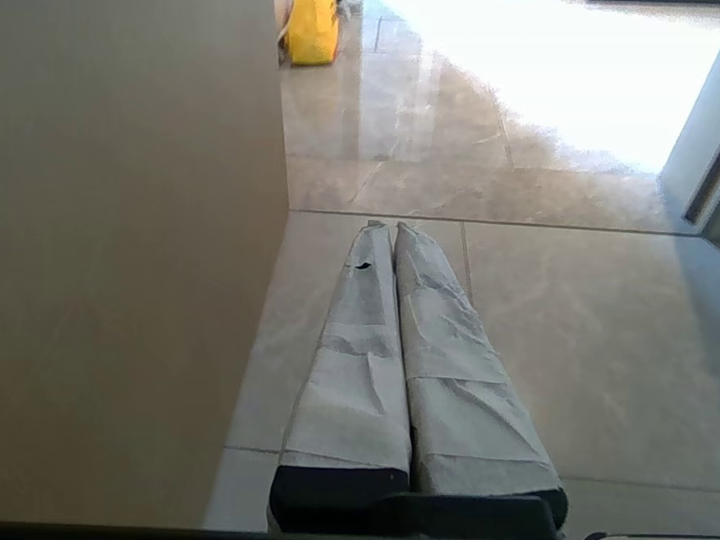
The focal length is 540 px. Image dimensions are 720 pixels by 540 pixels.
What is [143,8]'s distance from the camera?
17.46 inches

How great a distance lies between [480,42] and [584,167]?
3.141ft

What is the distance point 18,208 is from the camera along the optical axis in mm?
303

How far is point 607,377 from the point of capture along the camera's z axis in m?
0.93

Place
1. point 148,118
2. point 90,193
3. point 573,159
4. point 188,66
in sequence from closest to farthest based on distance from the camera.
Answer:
point 90,193
point 148,118
point 188,66
point 573,159

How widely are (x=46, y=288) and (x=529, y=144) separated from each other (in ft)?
4.72

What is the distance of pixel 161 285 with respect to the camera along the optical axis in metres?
0.52

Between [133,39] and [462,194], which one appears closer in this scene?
[133,39]

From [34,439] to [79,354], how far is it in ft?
0.22

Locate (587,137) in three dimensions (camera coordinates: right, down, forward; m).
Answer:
(0.661, -0.388, 1.577)

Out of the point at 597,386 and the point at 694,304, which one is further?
the point at 694,304

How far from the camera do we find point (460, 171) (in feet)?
4.66

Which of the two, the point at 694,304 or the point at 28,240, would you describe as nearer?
the point at 28,240

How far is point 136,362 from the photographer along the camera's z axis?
0.48 metres

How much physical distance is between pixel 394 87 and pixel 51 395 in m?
1.66

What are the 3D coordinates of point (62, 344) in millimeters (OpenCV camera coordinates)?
(-207, 52, 359)

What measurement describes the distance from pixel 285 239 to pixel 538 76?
1.25 meters

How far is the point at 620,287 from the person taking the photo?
1.10 m

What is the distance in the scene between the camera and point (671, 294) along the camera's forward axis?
1.10 metres

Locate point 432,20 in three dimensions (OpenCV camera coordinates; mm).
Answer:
(315, -1110, 2364)

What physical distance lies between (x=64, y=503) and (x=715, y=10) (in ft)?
10.51

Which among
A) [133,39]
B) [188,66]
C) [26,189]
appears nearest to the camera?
[26,189]

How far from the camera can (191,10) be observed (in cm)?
55.8
